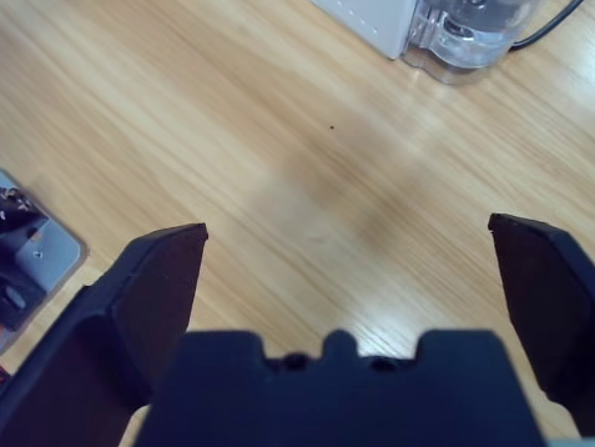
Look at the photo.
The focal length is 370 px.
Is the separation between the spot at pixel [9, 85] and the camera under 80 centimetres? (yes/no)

yes

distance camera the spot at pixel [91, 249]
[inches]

11.9

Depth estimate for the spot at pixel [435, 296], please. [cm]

27.0

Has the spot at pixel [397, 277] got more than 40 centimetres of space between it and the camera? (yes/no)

no

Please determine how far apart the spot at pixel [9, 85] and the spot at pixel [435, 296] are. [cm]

38.7

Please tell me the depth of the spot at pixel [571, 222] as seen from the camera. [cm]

26.9

